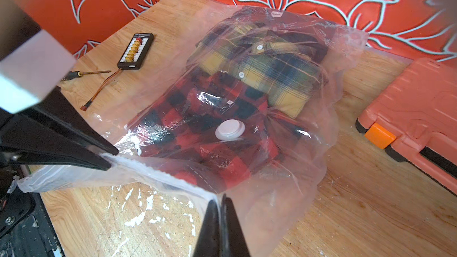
required lateral move for the yellow plaid shirt at (278, 74) ... right
forward distance from the fingertips along the tool axis to the yellow plaid shirt at (278, 74) ... 0.312 m
